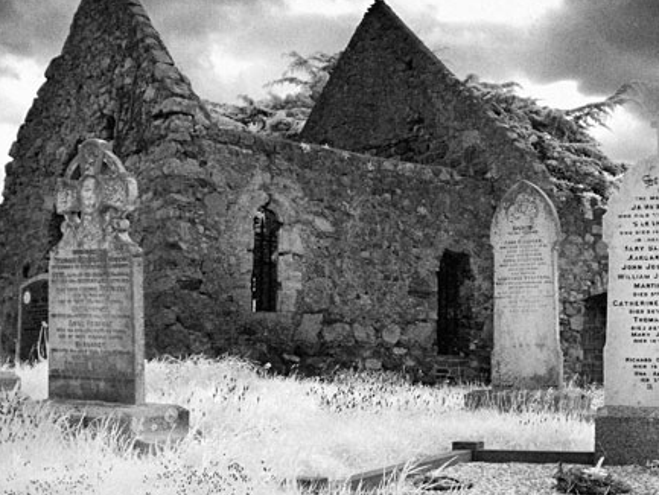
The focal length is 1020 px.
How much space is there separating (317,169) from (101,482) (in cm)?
904

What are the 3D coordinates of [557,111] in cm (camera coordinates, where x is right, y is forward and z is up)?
(487, 2163, 289)

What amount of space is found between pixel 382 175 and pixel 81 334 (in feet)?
25.4

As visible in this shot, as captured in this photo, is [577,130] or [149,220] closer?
[149,220]

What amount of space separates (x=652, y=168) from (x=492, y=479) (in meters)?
3.07

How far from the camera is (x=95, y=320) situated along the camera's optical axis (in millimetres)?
9234

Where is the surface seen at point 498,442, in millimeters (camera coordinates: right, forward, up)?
(1640, 9867, -1892)

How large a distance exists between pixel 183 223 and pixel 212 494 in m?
7.45

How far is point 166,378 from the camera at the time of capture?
11265 millimetres

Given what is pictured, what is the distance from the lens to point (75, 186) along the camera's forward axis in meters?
9.62

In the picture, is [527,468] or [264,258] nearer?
[527,468]

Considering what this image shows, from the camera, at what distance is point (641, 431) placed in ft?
27.6

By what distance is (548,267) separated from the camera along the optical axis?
502 inches

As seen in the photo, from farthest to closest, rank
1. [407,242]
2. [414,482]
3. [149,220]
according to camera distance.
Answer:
[407,242] → [149,220] → [414,482]

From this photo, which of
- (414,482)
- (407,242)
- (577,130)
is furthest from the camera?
(577,130)

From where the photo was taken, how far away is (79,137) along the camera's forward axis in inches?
655

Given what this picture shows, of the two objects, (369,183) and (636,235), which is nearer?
(636,235)

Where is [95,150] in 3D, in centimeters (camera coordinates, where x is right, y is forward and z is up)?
(-219, 971, 91)

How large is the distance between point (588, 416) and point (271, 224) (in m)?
5.64

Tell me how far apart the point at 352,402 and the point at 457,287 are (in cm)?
642

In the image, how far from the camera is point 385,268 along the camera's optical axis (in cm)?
1597

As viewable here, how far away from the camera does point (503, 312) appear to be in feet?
42.6

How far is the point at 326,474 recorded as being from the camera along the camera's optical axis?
7.78 metres
